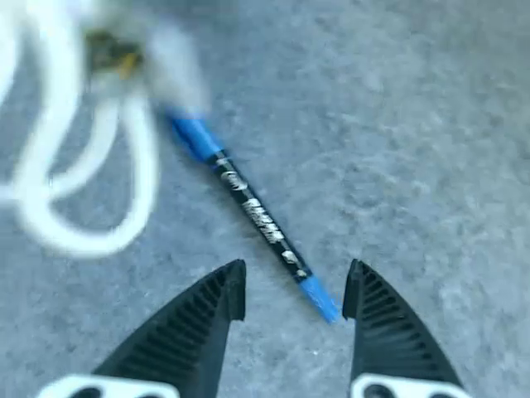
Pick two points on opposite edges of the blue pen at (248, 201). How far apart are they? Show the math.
True span: about 12.6 cm
Edge pixels: (182, 118), (338, 313)
Span in the image = sqrt((338 - 182)^2 + (313 - 118)^2) = 250 px
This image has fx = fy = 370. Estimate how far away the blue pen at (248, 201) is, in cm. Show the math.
Distance = focal length * true span / span in the image = 370 * 12.6 / 250 = 18.6 cm
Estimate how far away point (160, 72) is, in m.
0.19
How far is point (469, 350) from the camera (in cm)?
19.6
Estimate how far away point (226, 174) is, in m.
0.18
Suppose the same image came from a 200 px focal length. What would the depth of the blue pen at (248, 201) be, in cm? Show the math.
Distance = focal length * true span / span in the image = 200 * 12.6 / 250 = 10.1 cm
